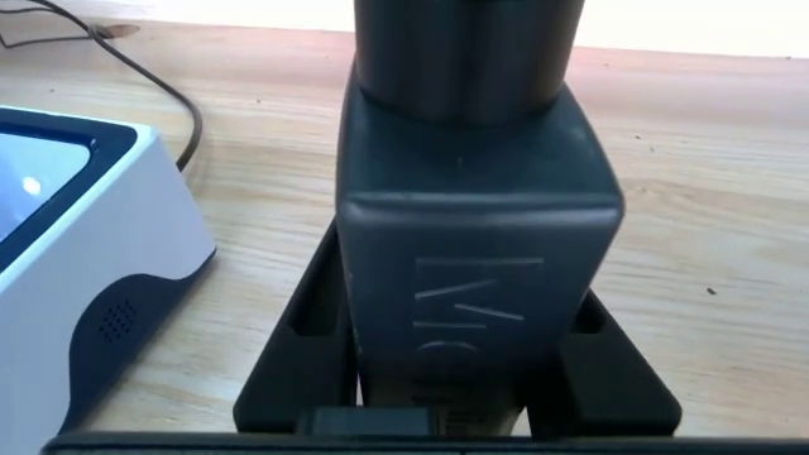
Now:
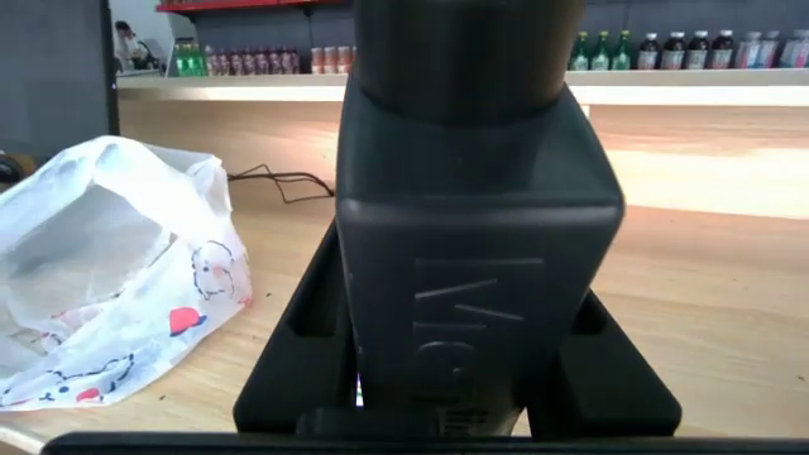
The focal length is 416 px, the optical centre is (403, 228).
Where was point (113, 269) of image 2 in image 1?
out of view
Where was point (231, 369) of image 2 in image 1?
out of view
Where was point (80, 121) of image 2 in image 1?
out of view
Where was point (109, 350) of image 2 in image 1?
out of view
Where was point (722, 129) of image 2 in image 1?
out of view
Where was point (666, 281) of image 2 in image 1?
hidden
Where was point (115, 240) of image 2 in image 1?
out of view
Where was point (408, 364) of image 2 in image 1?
on the gripper
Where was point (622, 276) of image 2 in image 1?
hidden
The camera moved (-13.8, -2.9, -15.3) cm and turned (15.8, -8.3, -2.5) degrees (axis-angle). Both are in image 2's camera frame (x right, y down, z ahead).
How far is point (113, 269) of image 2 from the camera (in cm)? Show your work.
In image 1: out of view, so can't triangulate
Depth ≈ 46.9 cm
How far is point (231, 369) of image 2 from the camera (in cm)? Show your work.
In image 1: out of view, so can't triangulate
Depth ≈ 33.4 cm
